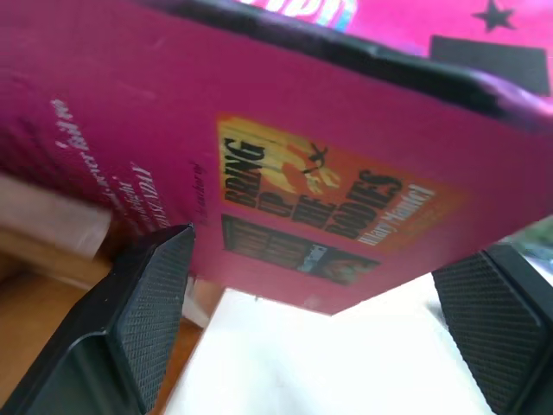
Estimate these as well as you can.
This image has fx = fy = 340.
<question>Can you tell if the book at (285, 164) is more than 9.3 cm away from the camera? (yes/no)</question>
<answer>No.</answer>
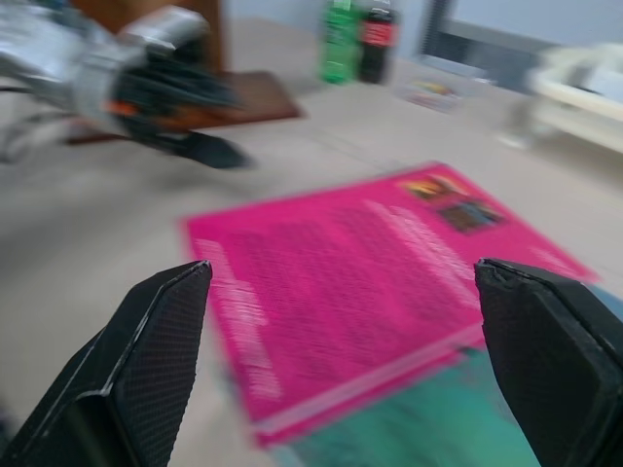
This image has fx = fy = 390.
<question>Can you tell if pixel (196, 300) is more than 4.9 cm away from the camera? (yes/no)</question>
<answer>Yes.</answer>
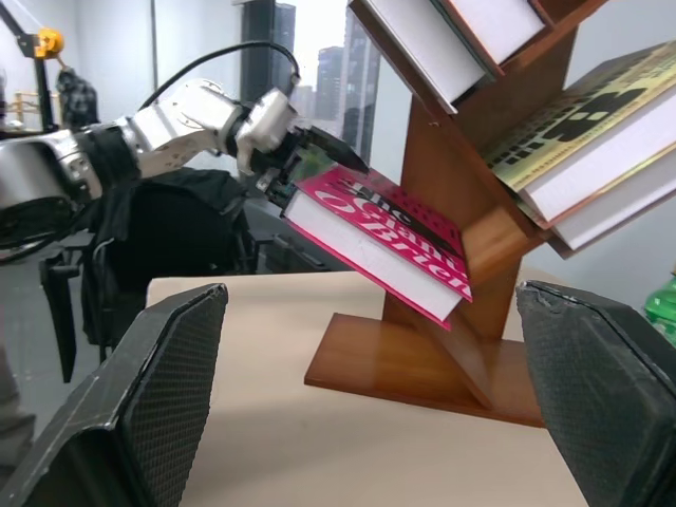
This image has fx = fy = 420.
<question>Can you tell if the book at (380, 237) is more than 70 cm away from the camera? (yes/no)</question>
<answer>No.</answer>
